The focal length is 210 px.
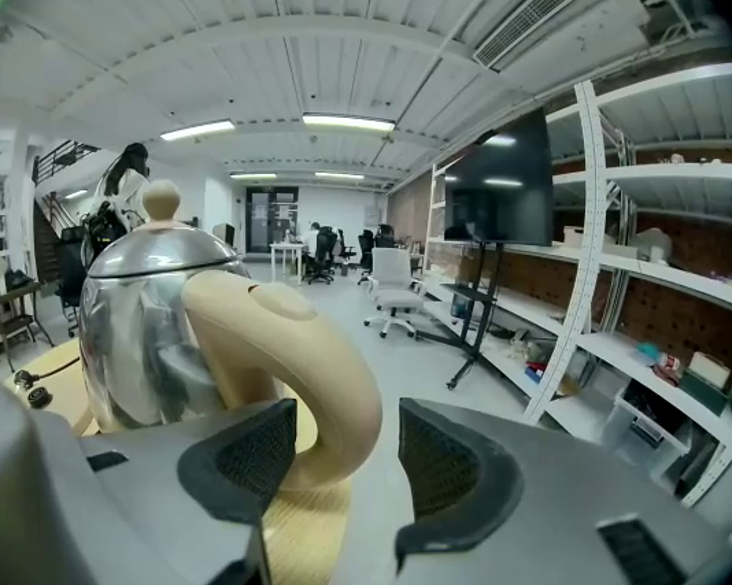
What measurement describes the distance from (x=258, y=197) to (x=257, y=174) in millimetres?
599

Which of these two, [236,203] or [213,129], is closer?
[213,129]

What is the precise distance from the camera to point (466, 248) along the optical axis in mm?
2722

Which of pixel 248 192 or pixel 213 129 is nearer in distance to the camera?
pixel 213 129

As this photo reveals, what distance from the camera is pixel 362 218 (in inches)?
207.12

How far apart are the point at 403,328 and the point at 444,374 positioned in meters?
0.83

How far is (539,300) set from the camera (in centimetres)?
155.2

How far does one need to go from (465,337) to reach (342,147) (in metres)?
4.34

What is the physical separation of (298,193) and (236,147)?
184.4 cm

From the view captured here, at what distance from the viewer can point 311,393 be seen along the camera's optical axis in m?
0.07

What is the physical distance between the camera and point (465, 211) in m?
1.57

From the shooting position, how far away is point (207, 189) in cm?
371.3

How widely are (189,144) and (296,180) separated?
2592 millimetres

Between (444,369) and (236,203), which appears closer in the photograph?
(444,369)

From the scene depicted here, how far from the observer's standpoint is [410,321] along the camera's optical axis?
246.1cm

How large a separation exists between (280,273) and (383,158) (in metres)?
3.61

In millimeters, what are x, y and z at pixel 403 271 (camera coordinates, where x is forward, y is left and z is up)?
(2268, -417, 227)

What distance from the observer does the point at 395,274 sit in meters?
2.23

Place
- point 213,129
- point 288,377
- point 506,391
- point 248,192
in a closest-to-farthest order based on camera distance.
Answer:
point 288,377 < point 506,391 < point 213,129 < point 248,192

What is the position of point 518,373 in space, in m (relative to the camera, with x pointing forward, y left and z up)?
(1.188, -1.041, -0.535)

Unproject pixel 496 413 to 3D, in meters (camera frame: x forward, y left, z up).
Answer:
(1.087, -0.838, -0.748)

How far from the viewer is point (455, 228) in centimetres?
174.4

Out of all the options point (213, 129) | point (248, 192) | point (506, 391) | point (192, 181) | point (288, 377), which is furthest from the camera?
point (248, 192)
